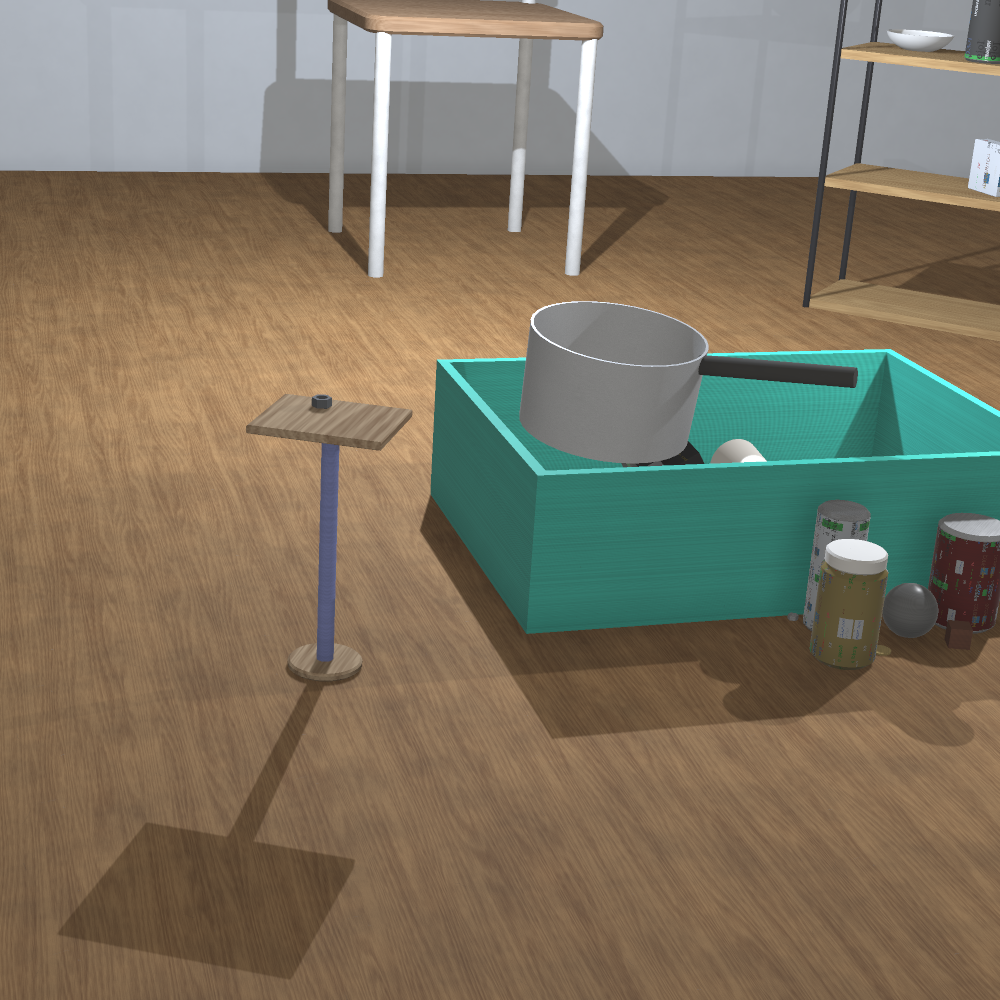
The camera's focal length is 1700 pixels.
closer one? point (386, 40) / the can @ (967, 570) The can @ (967, 570).
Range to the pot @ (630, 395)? 1.82 meters.
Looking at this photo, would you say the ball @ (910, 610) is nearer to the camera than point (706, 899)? No.
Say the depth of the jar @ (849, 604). 1.65 meters.
